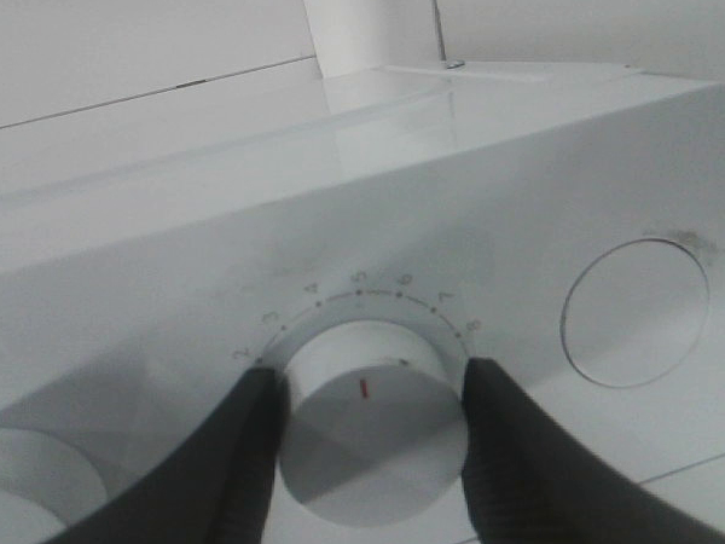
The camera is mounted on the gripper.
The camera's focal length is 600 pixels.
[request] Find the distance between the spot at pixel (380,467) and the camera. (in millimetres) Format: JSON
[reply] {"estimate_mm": 110}
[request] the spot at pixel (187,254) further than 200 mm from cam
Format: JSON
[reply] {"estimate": false}
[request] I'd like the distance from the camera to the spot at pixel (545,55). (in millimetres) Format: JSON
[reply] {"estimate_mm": 228}
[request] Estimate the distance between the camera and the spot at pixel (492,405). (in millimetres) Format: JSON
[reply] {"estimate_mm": 102}
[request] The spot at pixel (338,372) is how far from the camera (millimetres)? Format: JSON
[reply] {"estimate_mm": 104}
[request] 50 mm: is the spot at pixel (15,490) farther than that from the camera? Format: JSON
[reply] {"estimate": true}
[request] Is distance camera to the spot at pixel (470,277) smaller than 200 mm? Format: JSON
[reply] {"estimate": true}
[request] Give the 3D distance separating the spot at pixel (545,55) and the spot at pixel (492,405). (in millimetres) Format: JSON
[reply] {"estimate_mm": 171}
